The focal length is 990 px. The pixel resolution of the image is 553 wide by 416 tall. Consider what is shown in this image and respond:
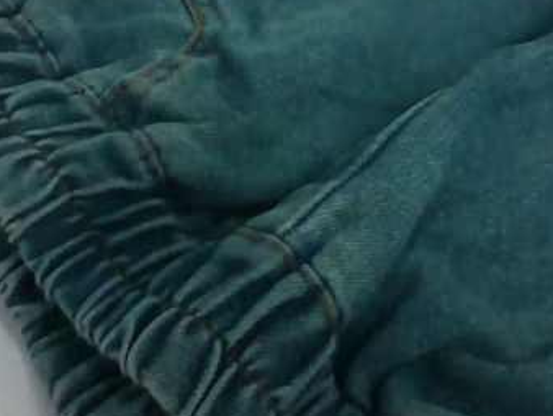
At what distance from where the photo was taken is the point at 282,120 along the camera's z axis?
0.314 m

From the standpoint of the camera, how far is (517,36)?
362 mm

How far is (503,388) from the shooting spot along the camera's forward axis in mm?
268

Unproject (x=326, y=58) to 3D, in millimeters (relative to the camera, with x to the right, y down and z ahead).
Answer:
(17, -50, 332)

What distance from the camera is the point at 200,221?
293mm

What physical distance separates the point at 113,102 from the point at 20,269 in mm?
60

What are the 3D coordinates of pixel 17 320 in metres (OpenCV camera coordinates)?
(-0.070, 0.030, 0.267)

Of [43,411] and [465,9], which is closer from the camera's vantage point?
[43,411]

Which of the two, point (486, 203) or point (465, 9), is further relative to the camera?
point (465, 9)

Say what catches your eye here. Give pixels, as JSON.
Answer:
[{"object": "ruched waistband", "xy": [116, 295]}]

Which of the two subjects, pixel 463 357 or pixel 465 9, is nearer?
pixel 463 357

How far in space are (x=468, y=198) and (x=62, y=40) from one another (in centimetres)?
13.4

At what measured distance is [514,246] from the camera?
0.294 meters

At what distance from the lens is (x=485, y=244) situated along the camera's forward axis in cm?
29.3

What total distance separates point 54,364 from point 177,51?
111mm

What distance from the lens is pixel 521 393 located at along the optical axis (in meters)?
0.267

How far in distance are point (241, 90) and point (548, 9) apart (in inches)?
5.14

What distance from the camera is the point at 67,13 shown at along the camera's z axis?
12.43 inches
